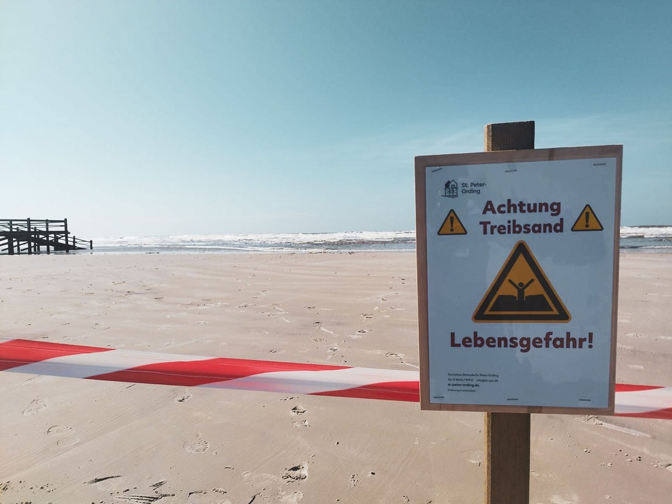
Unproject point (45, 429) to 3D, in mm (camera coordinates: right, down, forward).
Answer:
(-2221, 1353, 2691)

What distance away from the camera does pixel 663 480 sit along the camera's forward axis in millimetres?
2123

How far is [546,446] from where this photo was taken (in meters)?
2.47

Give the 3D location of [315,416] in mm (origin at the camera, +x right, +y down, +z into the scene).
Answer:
(-165, 1325, 2842)

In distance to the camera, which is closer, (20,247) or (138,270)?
(138,270)

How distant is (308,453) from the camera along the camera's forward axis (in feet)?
7.88

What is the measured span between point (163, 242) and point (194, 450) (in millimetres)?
46785

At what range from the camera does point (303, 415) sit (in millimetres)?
2857

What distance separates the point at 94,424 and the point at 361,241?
33.9m

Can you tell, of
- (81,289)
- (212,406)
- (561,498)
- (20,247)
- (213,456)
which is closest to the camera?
(561,498)

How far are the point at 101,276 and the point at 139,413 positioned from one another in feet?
30.0

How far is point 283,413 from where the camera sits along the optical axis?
9.50ft

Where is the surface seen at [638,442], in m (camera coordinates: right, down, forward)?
(2.13, 1.34, 2.48)

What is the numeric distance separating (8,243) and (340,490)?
35452mm

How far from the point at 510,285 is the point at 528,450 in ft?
2.03

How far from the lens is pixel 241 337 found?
4.73 metres

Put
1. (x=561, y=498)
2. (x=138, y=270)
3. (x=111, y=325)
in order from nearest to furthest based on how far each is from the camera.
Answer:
(x=561, y=498) → (x=111, y=325) → (x=138, y=270)

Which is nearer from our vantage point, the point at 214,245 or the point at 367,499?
the point at 367,499

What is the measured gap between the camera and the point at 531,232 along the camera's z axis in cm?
123

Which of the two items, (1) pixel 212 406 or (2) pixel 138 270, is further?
(2) pixel 138 270

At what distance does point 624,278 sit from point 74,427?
36.5ft

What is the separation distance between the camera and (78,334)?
15.7 feet

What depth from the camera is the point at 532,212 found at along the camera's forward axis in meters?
1.23
